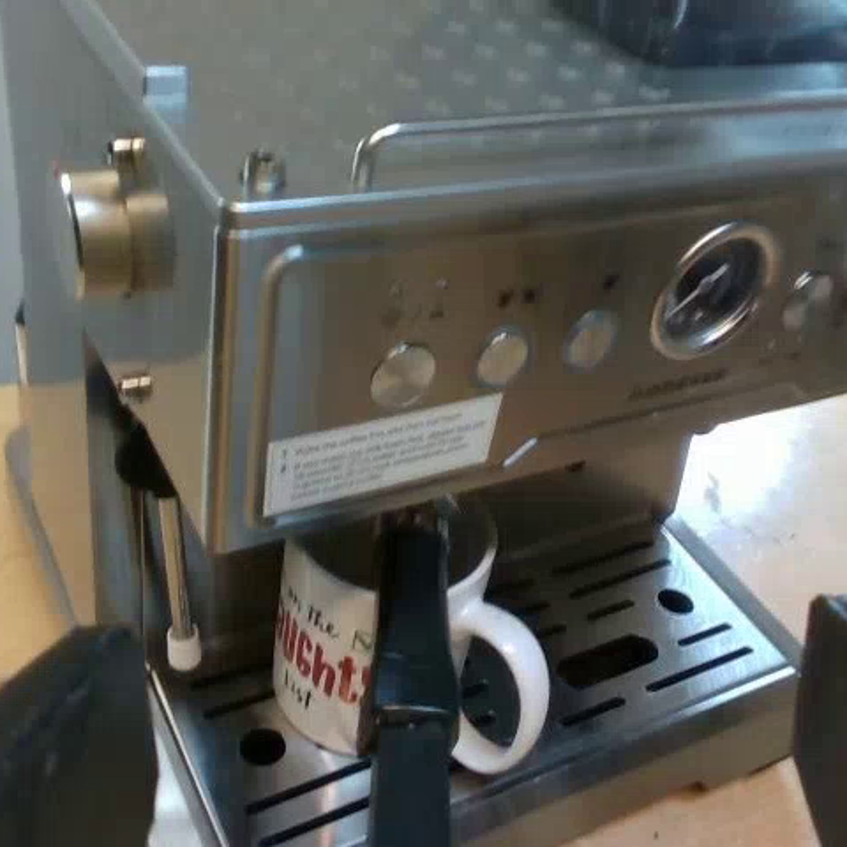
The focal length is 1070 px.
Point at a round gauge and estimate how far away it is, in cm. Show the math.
Position in the image: (722, 274)
Endpoints: (676, 357), (752, 224)
Apparent size = √((752 − 676)² + (357 − 224)²) = 153 px
Real size ≈ 4.4 cm
Distance from the camera = focal length × real size / apparent size = 1070 × 4.4 / 153 = 30.8 cm
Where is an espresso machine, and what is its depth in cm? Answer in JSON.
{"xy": [366, 256], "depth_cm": 23.8}
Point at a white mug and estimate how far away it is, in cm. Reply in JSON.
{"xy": [327, 607], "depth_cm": 38.7}
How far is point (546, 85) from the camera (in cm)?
30.7
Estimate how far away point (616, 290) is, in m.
0.289
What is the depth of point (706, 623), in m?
0.526
